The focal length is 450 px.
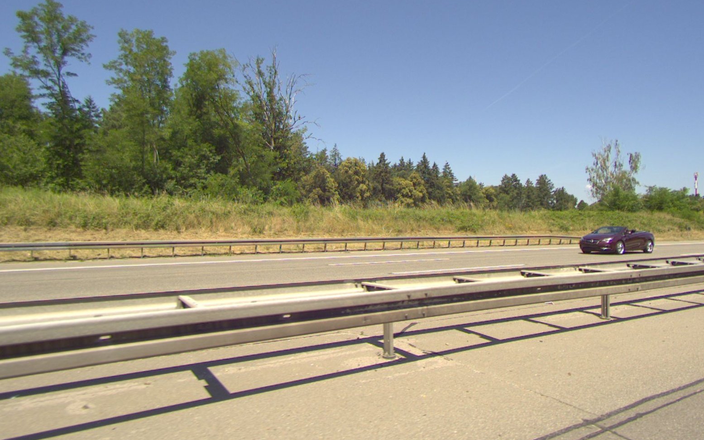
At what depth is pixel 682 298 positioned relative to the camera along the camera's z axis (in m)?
8.28

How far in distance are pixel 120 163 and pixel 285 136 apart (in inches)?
698

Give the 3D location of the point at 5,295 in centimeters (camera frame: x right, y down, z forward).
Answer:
(-660, 139, 829)

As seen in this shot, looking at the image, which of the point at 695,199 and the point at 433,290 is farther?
the point at 695,199

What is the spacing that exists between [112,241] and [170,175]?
2120 centimetres

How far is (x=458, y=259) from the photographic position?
16.8 m

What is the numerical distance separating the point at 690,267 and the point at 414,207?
28.7 m

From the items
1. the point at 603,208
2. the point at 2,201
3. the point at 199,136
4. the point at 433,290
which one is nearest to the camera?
the point at 433,290

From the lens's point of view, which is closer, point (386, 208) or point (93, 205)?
point (93, 205)

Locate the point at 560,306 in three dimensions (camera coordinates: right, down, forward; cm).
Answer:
(334, 133, 732)

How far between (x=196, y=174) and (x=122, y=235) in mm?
19289

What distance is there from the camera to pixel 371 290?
15.9ft

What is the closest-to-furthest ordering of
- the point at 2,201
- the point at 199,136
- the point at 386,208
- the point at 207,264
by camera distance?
the point at 207,264
the point at 2,201
the point at 386,208
the point at 199,136

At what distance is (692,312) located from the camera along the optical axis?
23.2 feet

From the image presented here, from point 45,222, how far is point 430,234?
2107cm

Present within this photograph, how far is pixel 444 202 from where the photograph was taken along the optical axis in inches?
1436

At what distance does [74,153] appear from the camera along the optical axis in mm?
31629

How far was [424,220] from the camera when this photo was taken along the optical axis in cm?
3301

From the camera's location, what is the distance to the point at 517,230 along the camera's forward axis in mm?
37381

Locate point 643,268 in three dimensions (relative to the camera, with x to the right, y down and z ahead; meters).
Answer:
(4.25, 0.67, 6.68)

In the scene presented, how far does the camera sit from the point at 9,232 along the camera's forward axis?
18.9m

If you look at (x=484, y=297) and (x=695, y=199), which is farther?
(x=695, y=199)

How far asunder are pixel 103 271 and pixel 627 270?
12.8 meters
